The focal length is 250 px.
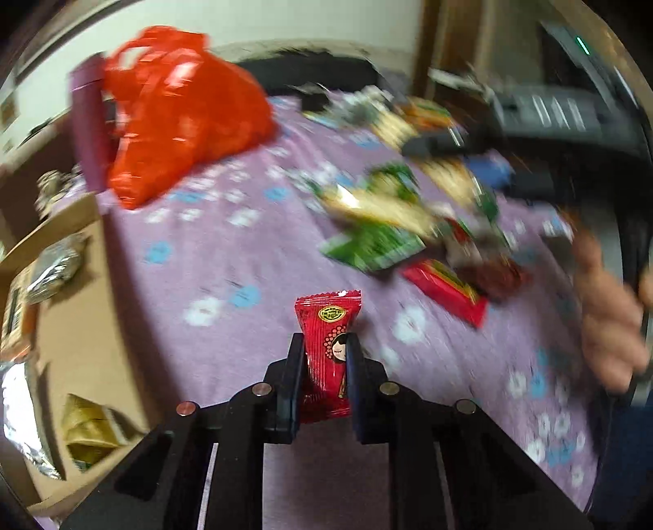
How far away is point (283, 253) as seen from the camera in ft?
0.63

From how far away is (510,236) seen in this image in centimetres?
23.0

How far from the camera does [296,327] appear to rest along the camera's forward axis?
0.506ft

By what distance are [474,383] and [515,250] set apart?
0.17 metres

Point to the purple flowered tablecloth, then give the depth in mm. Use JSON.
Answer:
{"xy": [212, 253], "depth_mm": 189}

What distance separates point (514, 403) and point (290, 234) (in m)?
0.22

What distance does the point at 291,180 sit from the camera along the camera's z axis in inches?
10.08

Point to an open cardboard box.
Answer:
[78, 310]

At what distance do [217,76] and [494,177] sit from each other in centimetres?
32.2

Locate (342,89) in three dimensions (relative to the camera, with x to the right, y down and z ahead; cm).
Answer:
(9.6, -108.0, 116.7)

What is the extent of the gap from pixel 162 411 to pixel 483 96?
1.51m

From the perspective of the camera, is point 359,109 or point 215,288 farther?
point 359,109

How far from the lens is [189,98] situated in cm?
20.4

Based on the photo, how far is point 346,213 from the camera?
0.584 ft

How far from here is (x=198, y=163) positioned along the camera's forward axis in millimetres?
269

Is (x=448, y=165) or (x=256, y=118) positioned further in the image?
(x=256, y=118)

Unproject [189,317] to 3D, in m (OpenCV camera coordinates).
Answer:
(-0.093, 0.030, 0.152)

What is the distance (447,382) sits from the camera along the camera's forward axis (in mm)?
133
